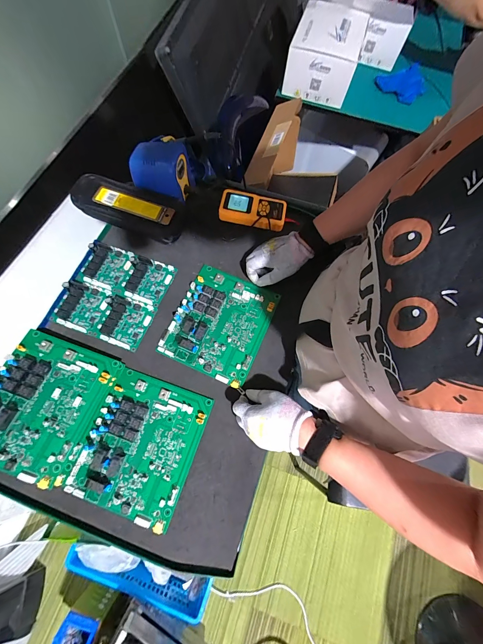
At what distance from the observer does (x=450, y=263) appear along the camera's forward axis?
19.5 centimetres

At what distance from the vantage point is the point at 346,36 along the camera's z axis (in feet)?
2.515

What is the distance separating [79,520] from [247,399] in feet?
0.994

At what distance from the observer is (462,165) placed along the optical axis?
7.67 inches

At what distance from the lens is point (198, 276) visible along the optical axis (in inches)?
21.06

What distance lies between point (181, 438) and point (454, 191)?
17.85 inches

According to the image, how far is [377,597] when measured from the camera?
1.083 m

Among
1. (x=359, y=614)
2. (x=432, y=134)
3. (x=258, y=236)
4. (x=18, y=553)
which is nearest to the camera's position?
(x=432, y=134)

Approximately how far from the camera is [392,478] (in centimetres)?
31.3

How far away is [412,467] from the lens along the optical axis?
0.327m

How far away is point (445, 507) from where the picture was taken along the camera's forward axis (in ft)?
0.931

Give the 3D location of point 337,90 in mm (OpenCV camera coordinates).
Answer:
(291, -700, 815)

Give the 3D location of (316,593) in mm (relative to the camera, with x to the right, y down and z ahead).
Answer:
(295, 1074, 1066)

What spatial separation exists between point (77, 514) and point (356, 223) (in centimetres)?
62.6

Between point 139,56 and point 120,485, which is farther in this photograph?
point 139,56

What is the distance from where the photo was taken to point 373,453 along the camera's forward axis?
1.106 ft

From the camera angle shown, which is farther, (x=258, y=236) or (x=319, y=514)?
(x=319, y=514)

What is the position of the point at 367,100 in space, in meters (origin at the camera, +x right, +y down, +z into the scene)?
(0.410, -0.726, 0.884)

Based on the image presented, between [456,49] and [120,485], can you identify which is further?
[456,49]

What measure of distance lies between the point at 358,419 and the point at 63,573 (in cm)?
137.6

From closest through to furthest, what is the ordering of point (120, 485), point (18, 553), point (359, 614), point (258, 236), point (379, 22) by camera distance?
point (120, 485) < point (258, 236) < point (379, 22) < point (18, 553) < point (359, 614)

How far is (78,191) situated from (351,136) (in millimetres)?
1070

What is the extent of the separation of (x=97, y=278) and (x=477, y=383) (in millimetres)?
578
